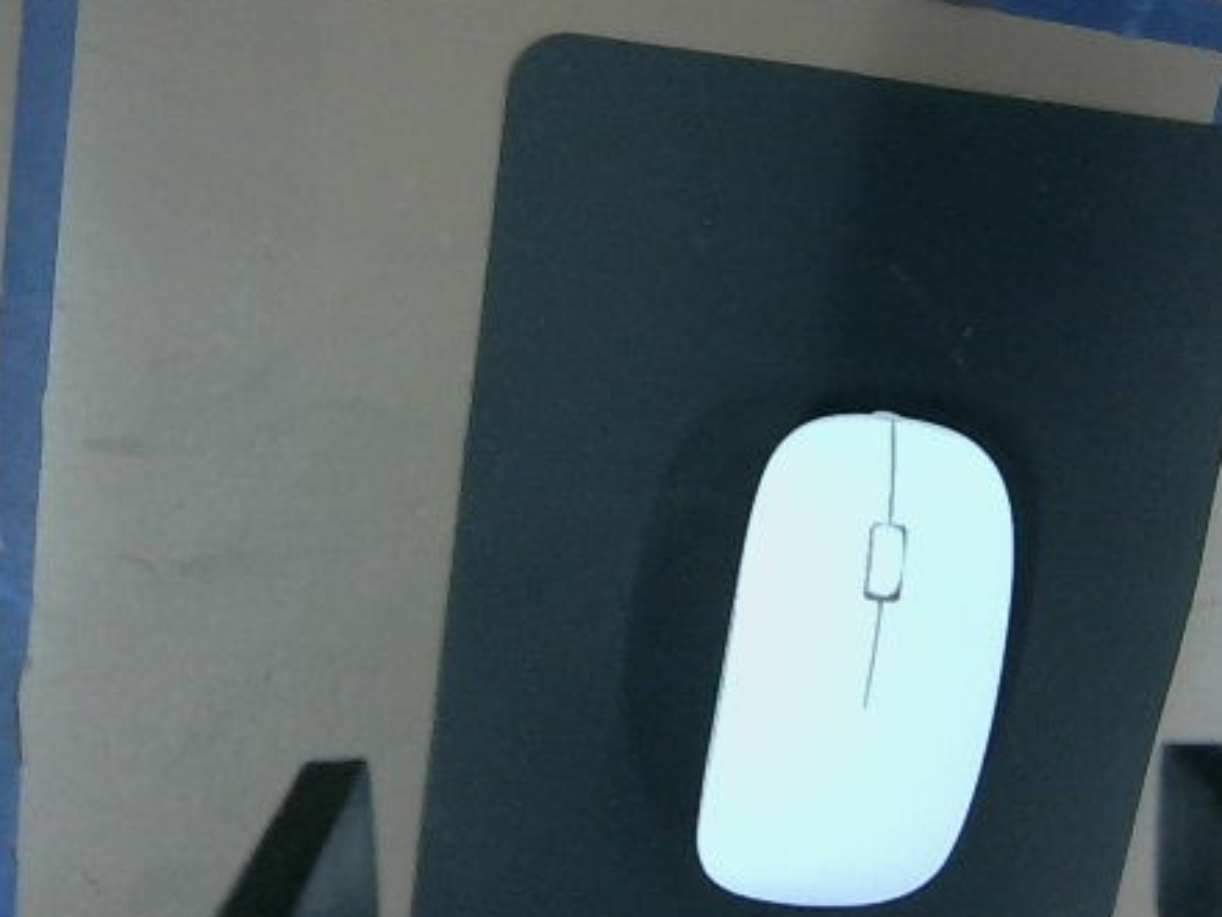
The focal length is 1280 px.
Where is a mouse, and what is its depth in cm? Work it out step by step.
Position in the image: (873, 579)
Edges: (822, 906), (903, 418)
Apparent size = √((903 - 822)² + (906 - 418)²) = 495 px
True size ≈ 11.4 cm
Depth = focal length · true size / apparent size = 1280 · 11.4 / 495 = 29.5 cm
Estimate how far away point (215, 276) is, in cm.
25.6
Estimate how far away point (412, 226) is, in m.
0.26
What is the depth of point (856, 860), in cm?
28.7
